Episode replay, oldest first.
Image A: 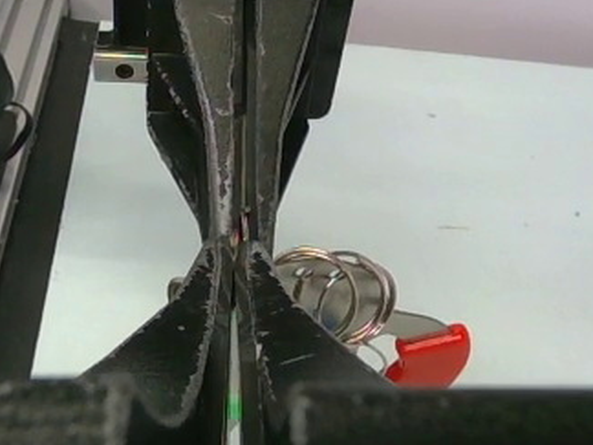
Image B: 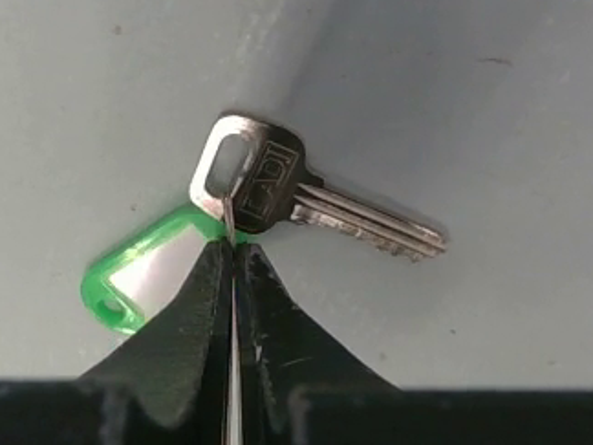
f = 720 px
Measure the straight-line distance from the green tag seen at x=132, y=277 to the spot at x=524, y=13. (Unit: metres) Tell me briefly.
That's roughly 0.103 m.
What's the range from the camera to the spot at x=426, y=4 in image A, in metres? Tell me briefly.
It's about 0.768 m away.
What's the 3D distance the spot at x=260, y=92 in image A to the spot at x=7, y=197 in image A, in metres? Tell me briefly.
It's about 0.410 m.
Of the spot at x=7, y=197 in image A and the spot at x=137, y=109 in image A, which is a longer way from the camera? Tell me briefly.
The farther one is the spot at x=137, y=109 in image A.
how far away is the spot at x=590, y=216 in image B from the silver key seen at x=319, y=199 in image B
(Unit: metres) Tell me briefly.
roughly 0.053 m
